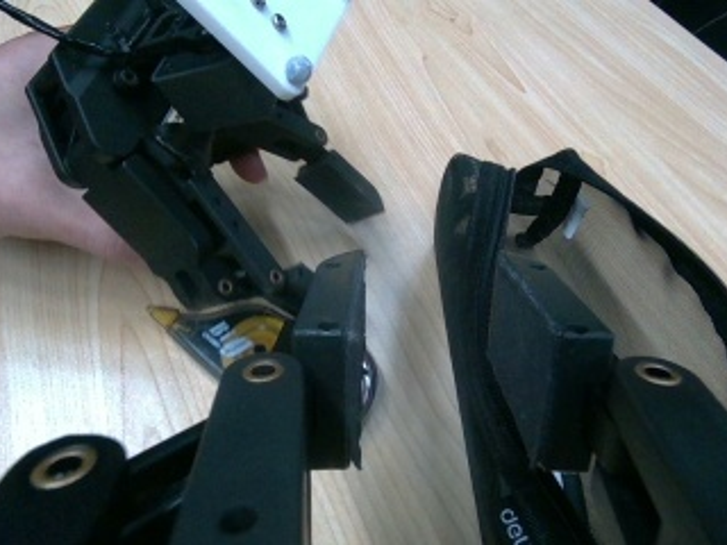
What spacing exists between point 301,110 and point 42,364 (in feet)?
0.495

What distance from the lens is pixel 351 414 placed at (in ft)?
0.261

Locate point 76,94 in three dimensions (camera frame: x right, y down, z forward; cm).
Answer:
(-7.9, -4.9, 13.8)

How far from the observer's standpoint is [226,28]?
0.406ft

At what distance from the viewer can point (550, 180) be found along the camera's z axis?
218mm

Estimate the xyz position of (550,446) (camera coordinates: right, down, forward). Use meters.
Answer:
(0.030, 0.027, 0.077)

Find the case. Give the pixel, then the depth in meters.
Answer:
[469,253], 0.168 meters

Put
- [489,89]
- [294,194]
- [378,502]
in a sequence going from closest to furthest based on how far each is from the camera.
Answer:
[378,502] < [294,194] < [489,89]

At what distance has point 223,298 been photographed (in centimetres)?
16.7

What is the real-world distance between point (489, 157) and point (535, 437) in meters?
0.247

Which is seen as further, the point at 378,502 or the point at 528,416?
the point at 378,502

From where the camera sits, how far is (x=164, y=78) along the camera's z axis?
0.139m

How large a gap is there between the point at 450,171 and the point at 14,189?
164 millimetres

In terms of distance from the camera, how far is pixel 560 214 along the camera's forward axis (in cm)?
23.1

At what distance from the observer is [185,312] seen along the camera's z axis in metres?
0.214

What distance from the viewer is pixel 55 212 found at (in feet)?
0.603

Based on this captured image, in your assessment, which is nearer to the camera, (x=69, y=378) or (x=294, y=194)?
(x=69, y=378)

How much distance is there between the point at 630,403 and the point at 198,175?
0.143m
